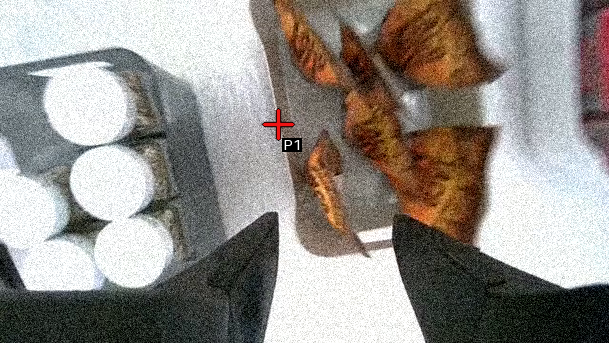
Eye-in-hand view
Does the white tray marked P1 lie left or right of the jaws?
left
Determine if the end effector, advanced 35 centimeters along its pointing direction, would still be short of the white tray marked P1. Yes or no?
no
